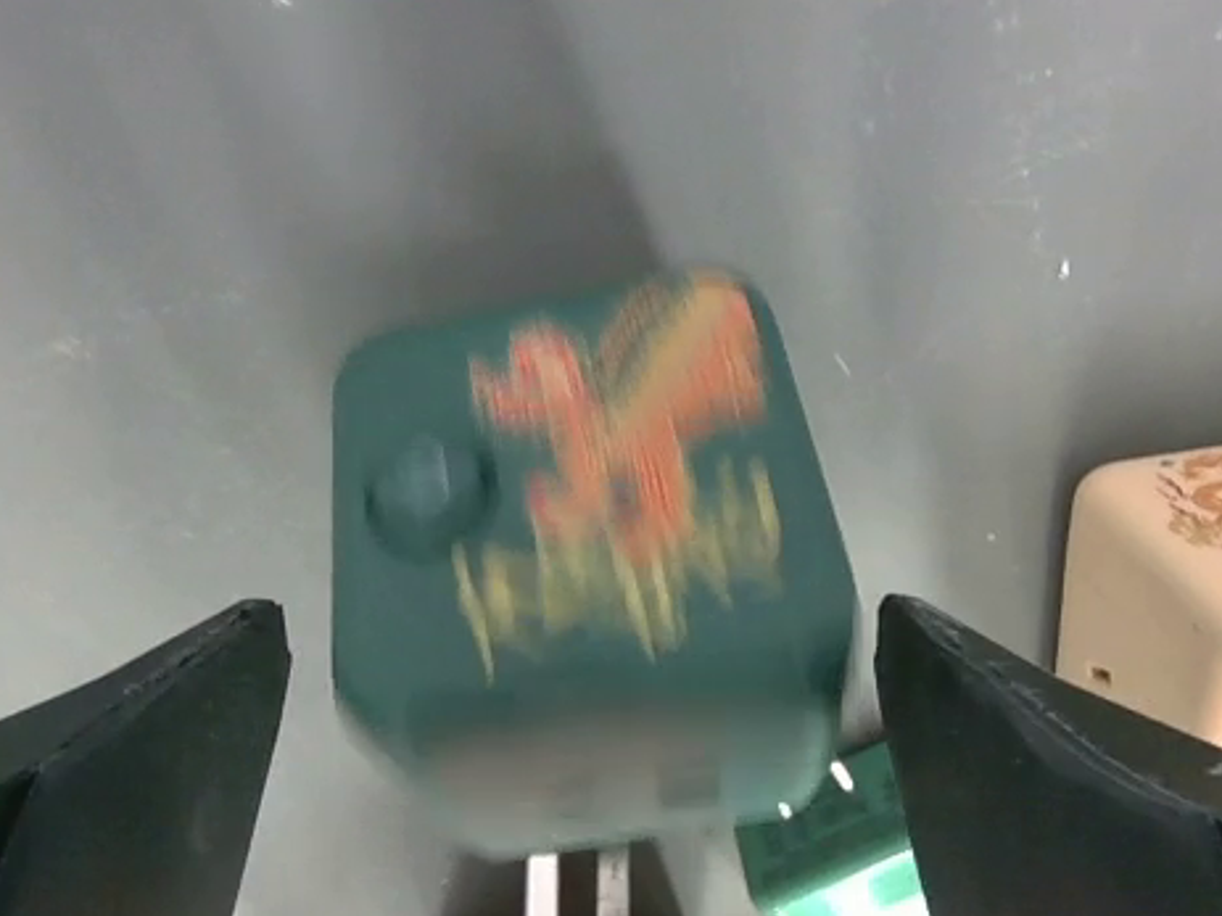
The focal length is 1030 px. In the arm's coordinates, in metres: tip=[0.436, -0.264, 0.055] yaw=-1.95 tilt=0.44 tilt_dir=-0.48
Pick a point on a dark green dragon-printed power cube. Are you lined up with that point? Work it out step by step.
Dark green dragon-printed power cube: at (595, 592)
Where the gripper would land: (576, 622)
Gap right in the image ≈ 0.002 m
Gap up in the image ≈ 0.023 m
Image right, in the arm's axes = (cos(yaw), sin(yaw)) = (cos(-1.95), sin(-1.95)) = (-0.370, -0.929)
Image up, in the arm's axes = (-sin(yaw), cos(yaw)) = (0.929, -0.370)
Move = gap right × image right + gap up × image up = 0.002 × (-0.370, -0.929) + 0.023 × (0.929, -0.370) = (0.021, -0.010) m
New position = tip + move = (0.436, -0.264) + (0.021, -0.010) = (0.457, -0.274) m
Length of the move = √(0.021² + (-0.010)²) = 0.023 m
Lined up (within 0.02 m)? 0.023 ≥ 0.02, so no
